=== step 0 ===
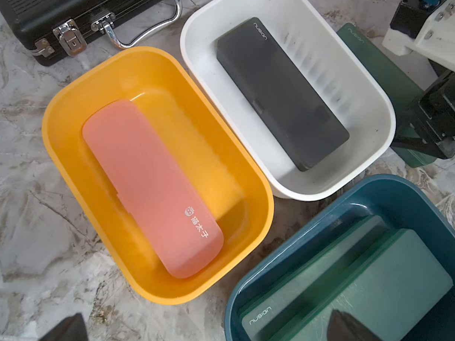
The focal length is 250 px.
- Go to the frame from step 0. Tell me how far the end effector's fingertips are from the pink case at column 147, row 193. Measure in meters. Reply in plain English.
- The pink case at column 147, row 193 sits 0.209 meters from the gripper's fingertips.
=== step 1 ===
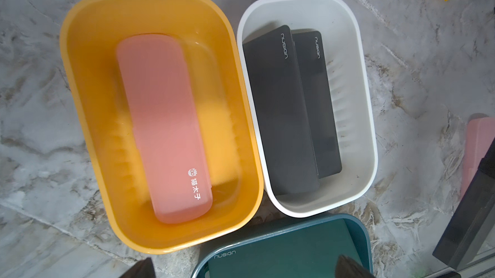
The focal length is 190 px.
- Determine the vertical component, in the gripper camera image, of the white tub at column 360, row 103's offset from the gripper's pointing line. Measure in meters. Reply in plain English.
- To bring the jaws onto the white tub at column 360, row 103 vertically in the wrist view, the gripper should travel 0.038 meters up.
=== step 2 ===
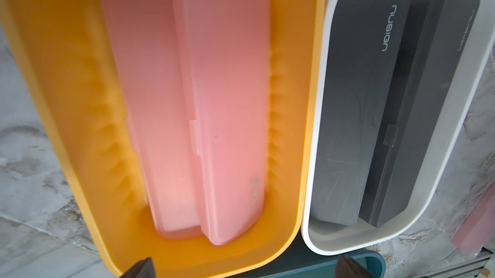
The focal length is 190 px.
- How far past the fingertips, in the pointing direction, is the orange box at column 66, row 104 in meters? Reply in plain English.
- For the fingertips to be even with the orange box at column 66, row 104, the arm must advance 0.057 meters.
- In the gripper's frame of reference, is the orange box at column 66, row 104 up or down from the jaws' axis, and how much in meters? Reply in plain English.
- Looking through the wrist camera, the vertical separation between the gripper's forward line and the orange box at column 66, row 104 is 0.065 meters up.
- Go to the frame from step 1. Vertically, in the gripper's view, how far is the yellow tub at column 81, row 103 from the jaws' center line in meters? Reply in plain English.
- The vertical component of the yellow tub at column 81, row 103's offset from the gripper axis, in the wrist image, is 0.054 meters up.
